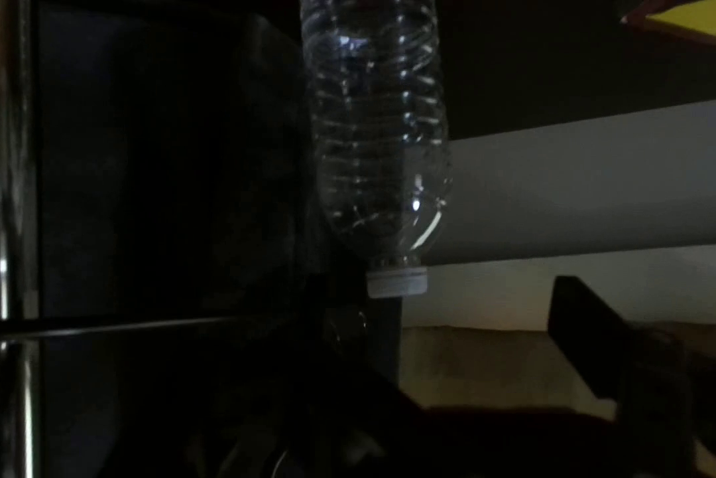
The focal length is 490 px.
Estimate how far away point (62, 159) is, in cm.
29.2
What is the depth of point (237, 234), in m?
0.267
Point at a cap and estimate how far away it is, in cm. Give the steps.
Position in the image: (397, 282)
Edges: (367, 285), (427, 280)
Span in the image = sqrt((427 - 367)^2 + (285 - 280)^2) = 60 px
Real span: about 2.7 cm
Depth = focal length * real span / span in the image = 490 * 2.7 / 60 = 22.1 cm
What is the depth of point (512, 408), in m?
0.651
